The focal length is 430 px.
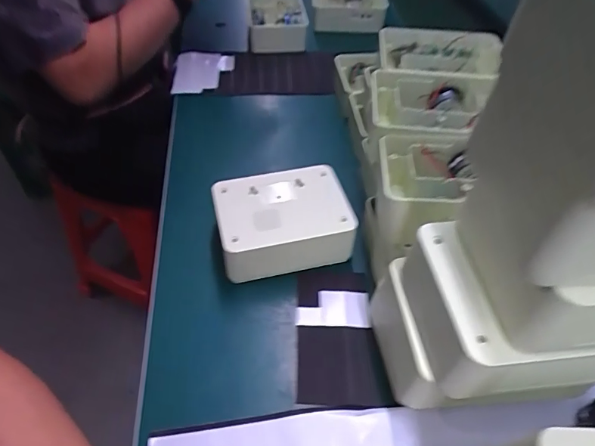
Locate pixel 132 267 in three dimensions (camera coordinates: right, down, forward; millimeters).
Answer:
(-462, 126, 1181)

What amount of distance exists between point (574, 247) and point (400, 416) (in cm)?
23.9

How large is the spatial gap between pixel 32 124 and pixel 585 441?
3.123 ft

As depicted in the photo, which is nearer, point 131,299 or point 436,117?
point 436,117

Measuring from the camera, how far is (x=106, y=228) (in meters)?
1.160

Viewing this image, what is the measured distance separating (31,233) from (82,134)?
0.817 meters

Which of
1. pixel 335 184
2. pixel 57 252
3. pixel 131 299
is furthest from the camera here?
pixel 57 252

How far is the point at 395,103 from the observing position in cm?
47.1

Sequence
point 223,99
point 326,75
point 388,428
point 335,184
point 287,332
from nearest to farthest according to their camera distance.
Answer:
point 388,428 → point 287,332 → point 335,184 → point 223,99 → point 326,75

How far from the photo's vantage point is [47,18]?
535 millimetres

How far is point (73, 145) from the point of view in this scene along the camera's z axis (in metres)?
0.830

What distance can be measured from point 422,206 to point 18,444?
1.113ft

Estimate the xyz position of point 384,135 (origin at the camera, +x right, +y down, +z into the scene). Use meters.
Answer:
(0.083, -0.084, 0.413)

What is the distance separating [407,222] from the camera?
13.89 inches

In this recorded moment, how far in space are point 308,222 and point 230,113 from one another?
34.1 centimetres

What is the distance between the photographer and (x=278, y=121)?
0.697 metres

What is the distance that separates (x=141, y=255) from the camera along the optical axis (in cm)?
100.6

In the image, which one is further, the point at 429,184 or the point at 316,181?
the point at 316,181

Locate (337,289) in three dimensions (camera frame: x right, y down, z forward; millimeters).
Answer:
(42, 70, 456)

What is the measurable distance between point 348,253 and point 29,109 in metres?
0.698

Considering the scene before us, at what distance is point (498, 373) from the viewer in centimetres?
24.6

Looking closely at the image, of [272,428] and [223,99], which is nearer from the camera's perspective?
[272,428]

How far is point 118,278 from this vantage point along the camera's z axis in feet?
3.630
